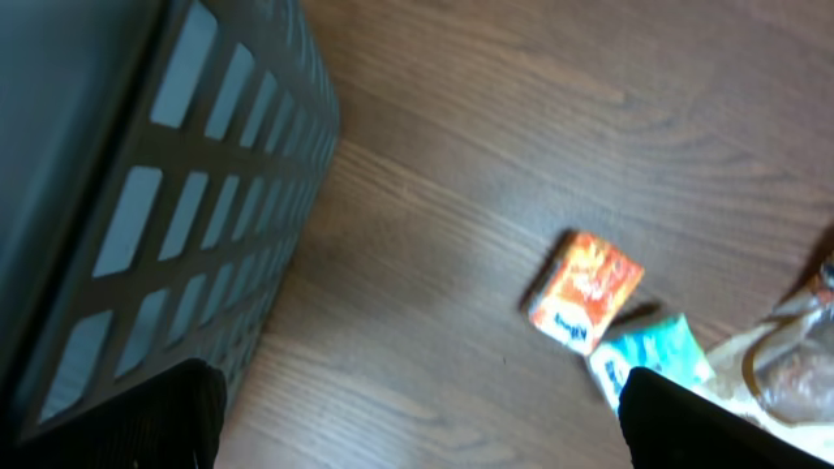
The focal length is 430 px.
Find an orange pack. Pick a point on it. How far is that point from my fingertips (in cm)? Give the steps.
Where the fingertips would meet: pixel (414, 386), depth: about 9.5 cm
Orange pack: pixel (580, 298), depth: about 29.8 cm
Ahead = object depth - fingertip depth = 29.8 - 9.5 = 20.3 cm
Right of the fingertips: about 11.5 cm
Down from the fingertips: about 1.1 cm
Total distance = sqrt(ahead^2 + right^2 + down^2) = sqrt(20.3^2 + 11.5^2 + 1.1^2) = 23.4 cm
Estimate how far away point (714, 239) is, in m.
0.316
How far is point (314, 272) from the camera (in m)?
0.334
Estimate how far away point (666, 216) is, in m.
0.317
